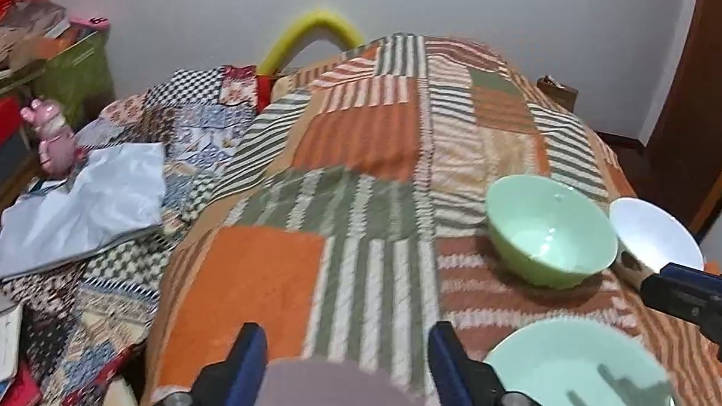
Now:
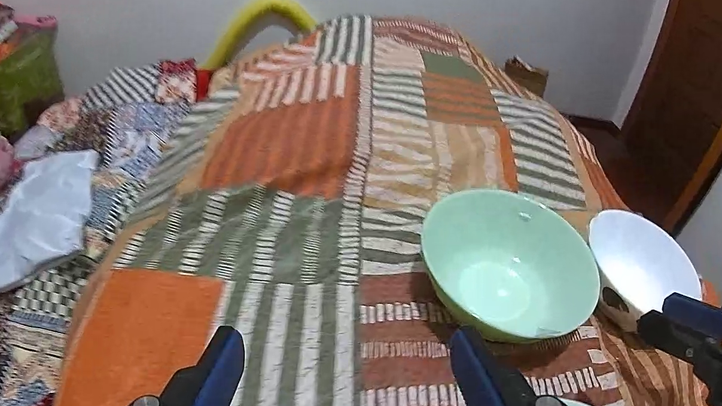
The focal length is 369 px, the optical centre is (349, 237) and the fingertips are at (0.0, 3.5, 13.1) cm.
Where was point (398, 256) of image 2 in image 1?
[463, 224]
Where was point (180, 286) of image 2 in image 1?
[288, 239]
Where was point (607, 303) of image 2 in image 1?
[624, 265]
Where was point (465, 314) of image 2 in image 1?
[522, 258]
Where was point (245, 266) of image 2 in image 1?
[341, 226]
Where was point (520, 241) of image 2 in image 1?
[558, 214]
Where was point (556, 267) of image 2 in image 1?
[586, 235]
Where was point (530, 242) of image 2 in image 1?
[565, 216]
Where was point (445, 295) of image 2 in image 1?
[506, 245]
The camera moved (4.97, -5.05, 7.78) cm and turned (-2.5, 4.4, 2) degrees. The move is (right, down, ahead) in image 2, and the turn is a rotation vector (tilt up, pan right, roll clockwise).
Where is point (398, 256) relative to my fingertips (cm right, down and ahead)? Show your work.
Match in image 1: (463, 224)
Lens distortion: small
Without the rotation = (463, 224) rotated by (2.5, -4.4, -2) degrees = (432, 205)
Disparity in y = 205 - 256 = -51 px
Pixels from centre = 205 - 237 = -32 px
Depth = (focal length · move down - pixels from centre · move ahead) / disparity = (369 · (-5.05) - (-32) · 7.78) / (-51) = (-1863.45 - (-248.96)) / (-51) = -1614.49 / (-51) = 31.7 cm
Right of the camera = (x - centre x) · depth / focal length = (398 - 349) · 31.7 / 369 = 4.2 cm
Down from the camera = (y - centre y) · depth / focal length = (256 - 237) · 31.7 / 369 = 1.6 cm
Offset = (right, down, depth) - fingertips = (4.2, 1.6, 31.7) - (0.0, 3.5, 13.1) = (4.2, -1.9, 18.6) cm
Between the fingers? no
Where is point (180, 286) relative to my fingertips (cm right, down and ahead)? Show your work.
Match in image 1: (288, 239)
Lens distortion: too large to triangulate
Depth ≈ 27.5 cm
Right of the camera ≈ -13.7 cm
Down from the camera ≈ 3.9 cm
Offset = (right, down, depth) - fingertips = (-13.7, 3.9, 27.5) - (0.0, 3.5, 13.1) = (-13.7, 0.4, 14.4) cm
Between the fingers? no
